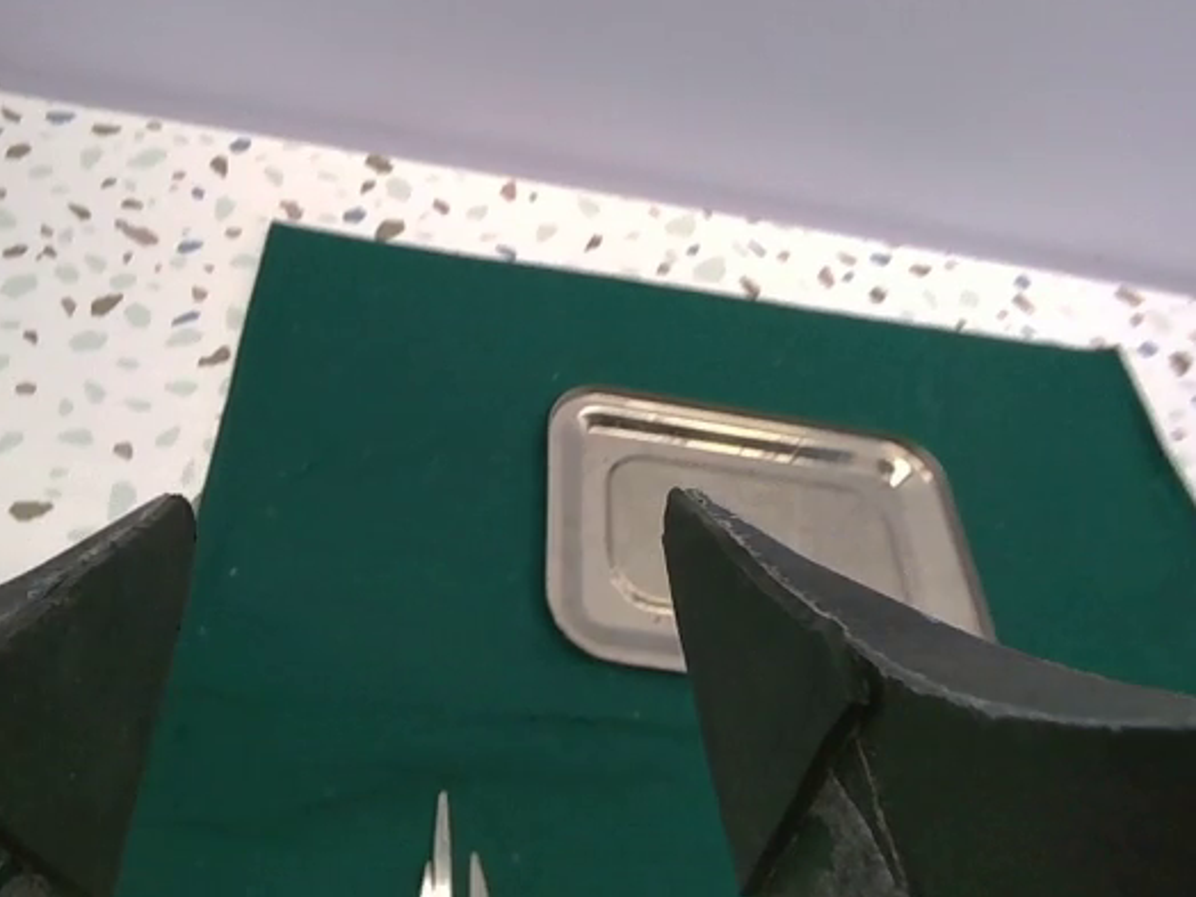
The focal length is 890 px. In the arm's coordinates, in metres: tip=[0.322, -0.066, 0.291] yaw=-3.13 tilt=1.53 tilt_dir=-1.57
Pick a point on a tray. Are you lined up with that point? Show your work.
Tray: pixel (763, 459)
Spot straight below the gripper: (339, 848)
Gap right in the image: about 0.230 m
Gap up in the image: about 0.212 m
Image right, in the arm's axes = (cos(yaw), sin(yaw)) = (cos(-3.13), sin(-3.13)) = (-1.000, -0.012)
Image up, in the arm's axes = (-sin(yaw), cos(yaw)) = (0.012, -1.000)
Move = gap right * image right + gap up * image up = 0.230 * (-1.000, -0.012) + 0.212 * (0.012, -1.000) = (-0.227, -0.215) m
Goal = tip + move = (0.322, -0.066) + (-0.227, -0.215) = (0.095, -0.281) m
Distance to move = sqrt((-0.227)^2 + (-0.215)^2) = 0.313 m
Lined up (within 0.02 m)? 0.313 >= 0.02, so no
